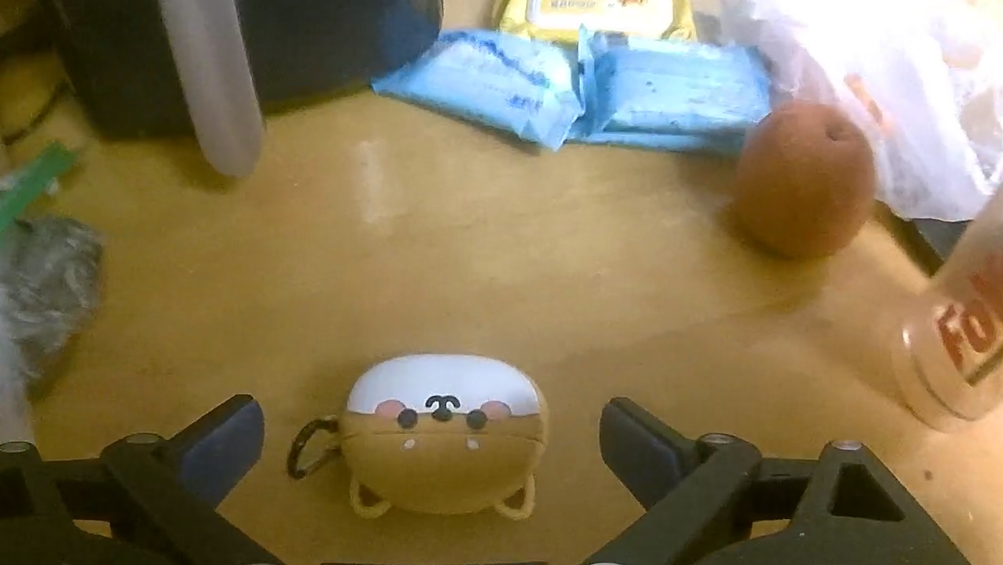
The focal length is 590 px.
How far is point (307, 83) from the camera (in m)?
0.332
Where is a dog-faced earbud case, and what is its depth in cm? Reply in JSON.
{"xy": [446, 447], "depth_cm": 17.4}
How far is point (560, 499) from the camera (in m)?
0.201
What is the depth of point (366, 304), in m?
0.258
